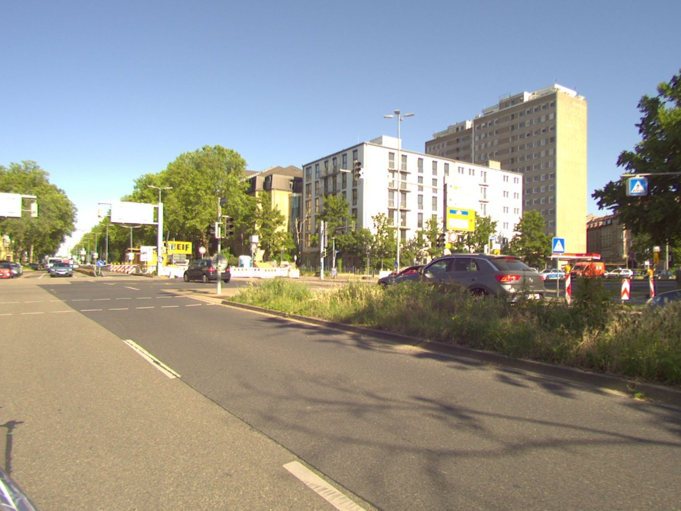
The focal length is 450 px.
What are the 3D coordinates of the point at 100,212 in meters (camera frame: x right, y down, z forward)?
(-22.09, -3.81, 41.87)

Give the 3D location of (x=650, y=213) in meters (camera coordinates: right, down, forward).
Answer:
(21.48, -2.79, 30.53)

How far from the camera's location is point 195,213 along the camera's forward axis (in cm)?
7403

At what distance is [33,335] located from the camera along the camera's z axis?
30.4 ft

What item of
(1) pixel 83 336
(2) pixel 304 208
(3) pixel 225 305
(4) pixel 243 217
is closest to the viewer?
(1) pixel 83 336

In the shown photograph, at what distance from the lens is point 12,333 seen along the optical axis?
9.40 m

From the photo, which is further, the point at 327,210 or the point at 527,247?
the point at 527,247

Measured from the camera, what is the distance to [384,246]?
59177mm

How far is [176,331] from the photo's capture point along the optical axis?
958 cm

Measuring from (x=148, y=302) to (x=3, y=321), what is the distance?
20.3 feet

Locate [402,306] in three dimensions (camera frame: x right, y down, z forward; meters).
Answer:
(1.16, 0.92, 8.38)

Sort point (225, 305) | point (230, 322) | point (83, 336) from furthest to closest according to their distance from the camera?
1. point (225, 305)
2. point (230, 322)
3. point (83, 336)

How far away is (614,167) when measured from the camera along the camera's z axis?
36784 millimetres

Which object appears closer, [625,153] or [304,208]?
[625,153]

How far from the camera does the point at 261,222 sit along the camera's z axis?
68.0 metres

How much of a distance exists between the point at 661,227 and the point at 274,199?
58241 mm

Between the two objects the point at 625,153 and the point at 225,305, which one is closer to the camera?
the point at 225,305

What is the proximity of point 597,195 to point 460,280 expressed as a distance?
2840 centimetres

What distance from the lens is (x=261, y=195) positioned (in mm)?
68113

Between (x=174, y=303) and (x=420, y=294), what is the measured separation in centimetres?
1099

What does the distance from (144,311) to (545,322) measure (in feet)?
37.3

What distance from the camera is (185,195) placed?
7273 cm

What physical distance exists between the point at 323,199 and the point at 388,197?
11986mm
